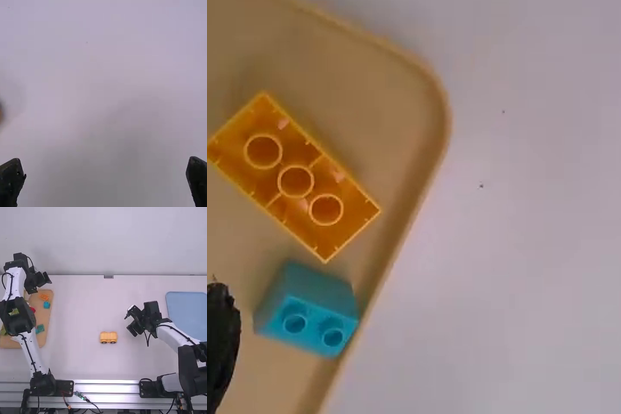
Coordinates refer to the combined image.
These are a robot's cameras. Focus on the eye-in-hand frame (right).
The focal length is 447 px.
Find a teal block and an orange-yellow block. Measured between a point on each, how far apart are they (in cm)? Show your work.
Teal block: pixel (308, 307), depth: about 17.5 cm
Orange-yellow block: pixel (294, 177), depth: about 17.1 cm
Offset in the image plane: about 5.2 cm
Depth offset = 17.5 - 17.1 = 0.4 cm
Total distance = sqrt(offset in the image plane^2 + depth offset^2) = sqrt(5.2^2 + 0.4^2) = 5.2 cm
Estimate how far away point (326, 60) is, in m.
0.18
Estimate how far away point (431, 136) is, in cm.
20.2
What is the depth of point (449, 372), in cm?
23.8
